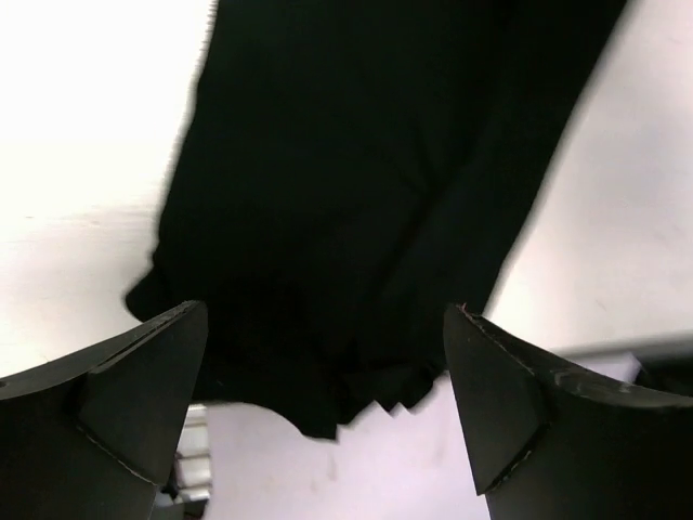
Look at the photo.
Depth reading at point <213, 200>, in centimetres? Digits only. 25.7
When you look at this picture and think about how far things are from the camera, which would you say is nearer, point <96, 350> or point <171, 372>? point <96, 350>
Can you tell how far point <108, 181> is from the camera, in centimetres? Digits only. 24.1
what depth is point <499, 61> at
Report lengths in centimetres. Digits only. 26.6
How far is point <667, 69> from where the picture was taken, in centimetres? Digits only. 29.4
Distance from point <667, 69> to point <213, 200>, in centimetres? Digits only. 32.2
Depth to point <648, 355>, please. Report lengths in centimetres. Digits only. 38.8
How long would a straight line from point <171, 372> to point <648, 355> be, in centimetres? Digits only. 43.1
